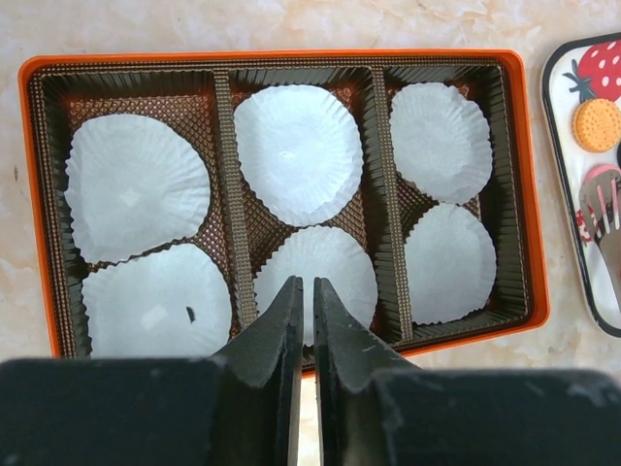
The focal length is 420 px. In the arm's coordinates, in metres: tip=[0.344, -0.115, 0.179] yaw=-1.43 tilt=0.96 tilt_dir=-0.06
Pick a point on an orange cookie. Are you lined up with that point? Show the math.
Orange cookie: pixel (596, 118)
Spot straight below the gripper: (249, 273)
Offset right in the image ≈ 0.304 m
Offset up in the image ≈ 0.135 m
Image right, in the arm's axes = (cos(yaw), sin(yaw)) = (cos(-1.43), sin(-1.43)) = (0.140, -0.990)
Image up, in the arm's axes = (-sin(yaw), cos(yaw)) = (0.990, 0.140)
Move = offset right × image right + offset up × image up = 0.304 × (0.140, -0.990) + 0.135 × (0.990, 0.140) = (0.176, -0.282) m
Goal = tip + move = (0.344, -0.115) + (0.176, -0.282) = (0.520, -0.397) m
Length of the move = √(0.176² + (-0.282)²) = 0.332 m
Lined up (within 0.02 m)? 0.332 ≥ 0.02, so no
